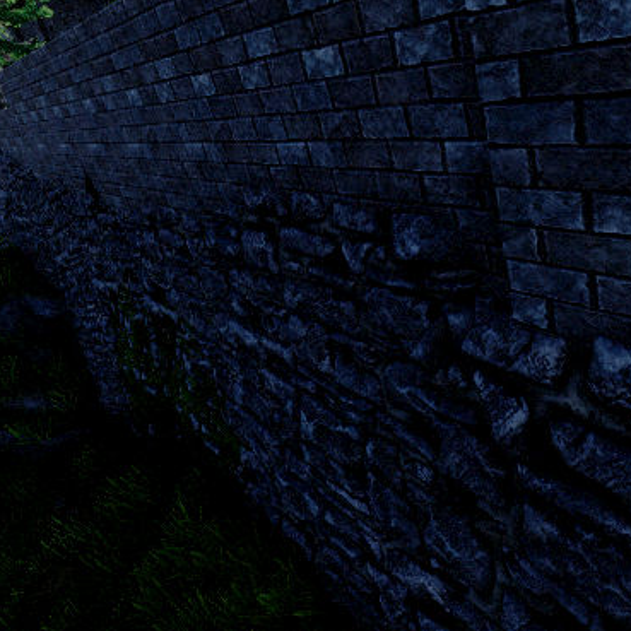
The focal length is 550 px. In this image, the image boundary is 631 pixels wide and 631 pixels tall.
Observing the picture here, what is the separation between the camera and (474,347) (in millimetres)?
3044

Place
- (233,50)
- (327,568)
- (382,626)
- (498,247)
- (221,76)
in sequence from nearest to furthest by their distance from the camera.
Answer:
(498,247)
(233,50)
(221,76)
(382,626)
(327,568)

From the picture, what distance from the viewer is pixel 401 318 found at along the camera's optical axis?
11.3 feet

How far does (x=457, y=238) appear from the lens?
2942mm

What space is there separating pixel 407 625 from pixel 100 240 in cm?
678

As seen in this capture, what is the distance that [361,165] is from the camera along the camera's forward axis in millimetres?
3232

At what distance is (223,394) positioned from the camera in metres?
6.55

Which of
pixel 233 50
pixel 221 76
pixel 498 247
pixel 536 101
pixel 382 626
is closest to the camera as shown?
pixel 536 101

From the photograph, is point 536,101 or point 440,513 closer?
point 536,101

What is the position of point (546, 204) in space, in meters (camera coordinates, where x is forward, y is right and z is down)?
(2.33, 1.00, -0.49)

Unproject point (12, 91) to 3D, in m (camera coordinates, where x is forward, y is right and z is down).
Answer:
(8.89, -5.17, -3.84)

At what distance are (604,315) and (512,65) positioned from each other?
1.15 meters

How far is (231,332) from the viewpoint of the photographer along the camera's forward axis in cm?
567

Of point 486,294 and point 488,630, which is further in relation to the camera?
point 488,630

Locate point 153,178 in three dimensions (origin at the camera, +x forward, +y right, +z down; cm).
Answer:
(595, -182, -154)

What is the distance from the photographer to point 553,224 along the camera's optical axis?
2357mm

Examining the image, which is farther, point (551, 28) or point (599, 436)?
point (599, 436)

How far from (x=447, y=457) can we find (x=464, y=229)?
1485 mm

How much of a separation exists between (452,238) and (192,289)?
3891mm

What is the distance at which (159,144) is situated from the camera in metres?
5.35

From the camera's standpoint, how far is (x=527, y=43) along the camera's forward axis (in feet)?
6.55

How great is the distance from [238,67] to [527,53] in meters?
2.26

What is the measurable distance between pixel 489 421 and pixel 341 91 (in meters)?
2.06
